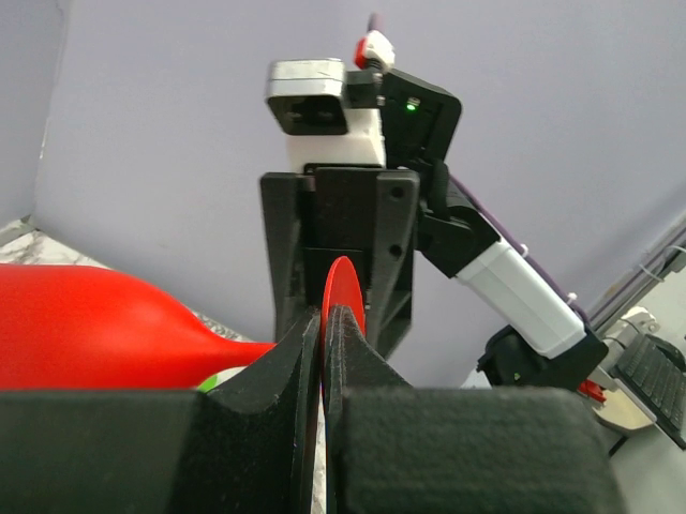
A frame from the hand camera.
### I want to know how far the surface at (343, 163) is from the camera. (in centimeters)
That's 25.5 cm.

### From the camera's point of view, which is nearer: the surface at (486, 103) or the surface at (158, 366)?
The surface at (158, 366) is in front.

### From the camera's point of view, is the surface at (258, 43) or the surface at (240, 350) farther away?
The surface at (258, 43) is more distant.

### Range to the surface at (566, 59)? (in centimeters)
It's about 59.9 cm away.

### The surface at (566, 59) to the surface at (343, 163), how far? (in centimeters)
Just about 52.4 cm.

### How far are the surface at (486, 103) and the surface at (494, 127) from each other? (in centimeters)
Straight line: 4.0 cm.

### How far is the surface at (494, 127) from me, looking through this camera? (in centimeters)
Somewhere near 65.4 cm.

